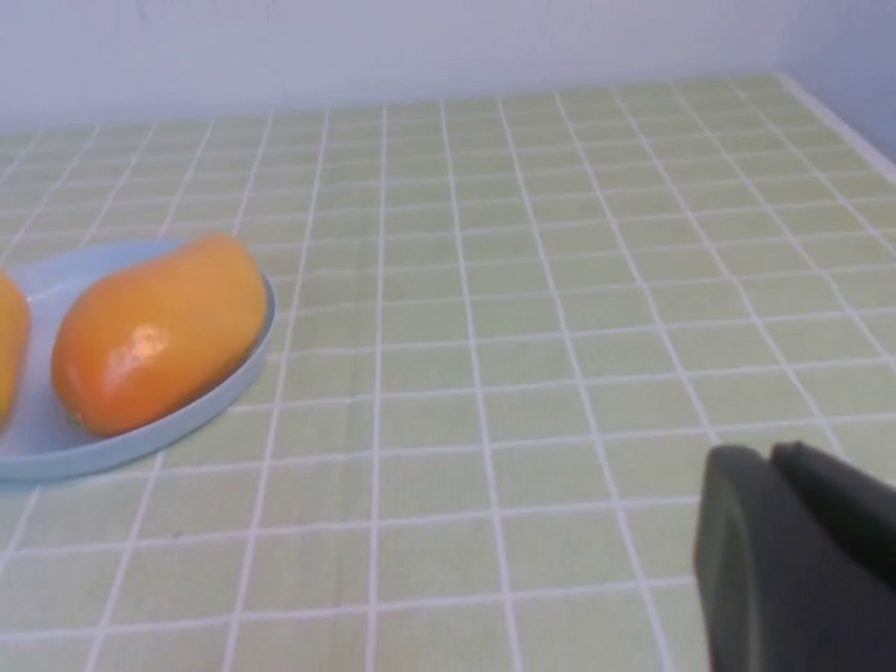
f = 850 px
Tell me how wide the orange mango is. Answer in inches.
About 2.8 inches, judging by the image.
